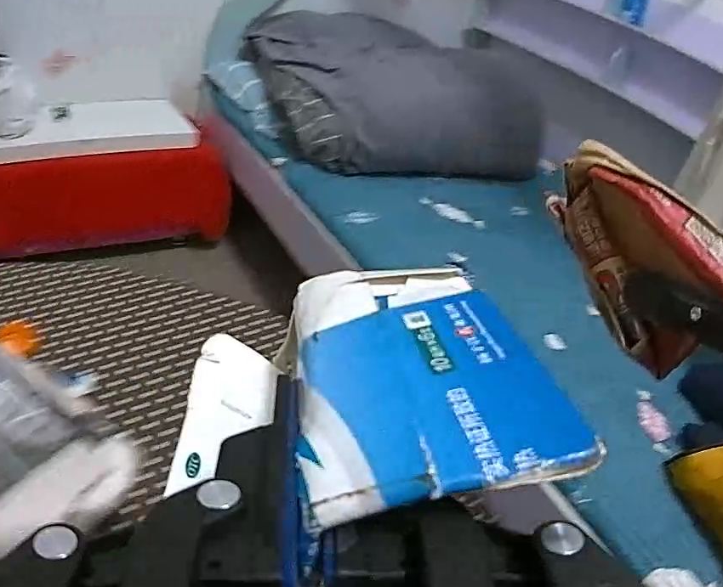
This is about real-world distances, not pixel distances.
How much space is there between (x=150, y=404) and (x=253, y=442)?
250mm

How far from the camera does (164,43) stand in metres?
1.44

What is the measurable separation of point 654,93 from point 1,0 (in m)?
2.07

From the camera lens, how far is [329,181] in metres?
1.26

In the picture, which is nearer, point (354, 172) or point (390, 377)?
point (390, 377)

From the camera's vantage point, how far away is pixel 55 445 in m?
0.21

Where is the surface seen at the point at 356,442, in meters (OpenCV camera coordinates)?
(0.000, 0.026, 0.088)

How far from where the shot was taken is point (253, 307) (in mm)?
409

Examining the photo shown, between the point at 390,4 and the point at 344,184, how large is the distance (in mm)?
977

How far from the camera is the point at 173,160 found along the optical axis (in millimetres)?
1354

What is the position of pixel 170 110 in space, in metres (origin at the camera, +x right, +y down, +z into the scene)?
(-0.591, -0.571, 1.488)

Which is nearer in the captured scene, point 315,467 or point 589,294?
point 315,467

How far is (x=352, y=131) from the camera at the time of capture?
123.3 centimetres

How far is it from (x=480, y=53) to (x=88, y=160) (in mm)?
1261

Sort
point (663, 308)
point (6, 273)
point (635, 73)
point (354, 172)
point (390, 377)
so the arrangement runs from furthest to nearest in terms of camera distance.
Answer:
point (635, 73)
point (354, 172)
point (6, 273)
point (663, 308)
point (390, 377)

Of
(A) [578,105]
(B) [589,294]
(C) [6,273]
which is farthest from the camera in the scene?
(A) [578,105]

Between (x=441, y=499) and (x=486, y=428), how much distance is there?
0.01 meters

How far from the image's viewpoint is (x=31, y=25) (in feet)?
3.78

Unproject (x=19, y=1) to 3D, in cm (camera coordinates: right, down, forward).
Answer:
(-95.9, -83.1, 108.0)

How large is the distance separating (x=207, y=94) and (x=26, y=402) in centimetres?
156.3

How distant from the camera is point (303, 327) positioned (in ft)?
0.40

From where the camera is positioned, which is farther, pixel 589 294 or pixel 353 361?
pixel 589 294

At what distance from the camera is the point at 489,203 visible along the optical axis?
56.32 inches
